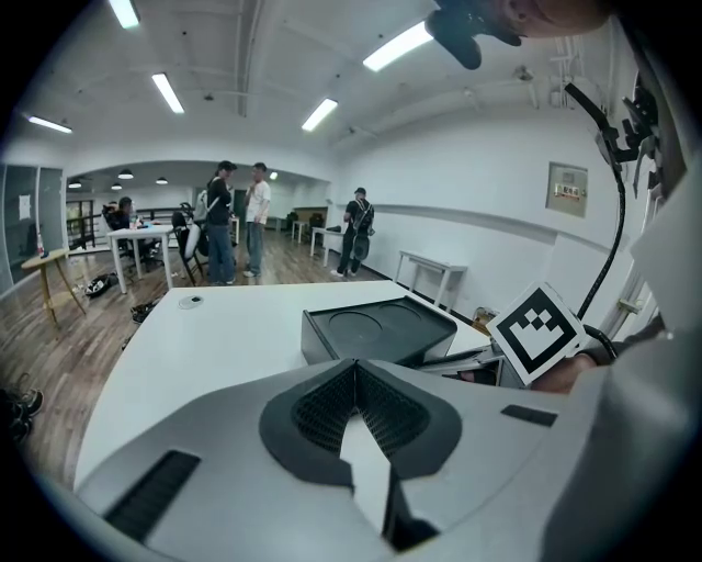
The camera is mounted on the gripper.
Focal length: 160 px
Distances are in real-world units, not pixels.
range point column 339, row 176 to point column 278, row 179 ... 207 centimetres
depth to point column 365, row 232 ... 267 centimetres
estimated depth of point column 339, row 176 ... 420 centimetres
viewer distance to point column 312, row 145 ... 355 centimetres
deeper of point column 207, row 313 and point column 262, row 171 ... Point column 262, row 171
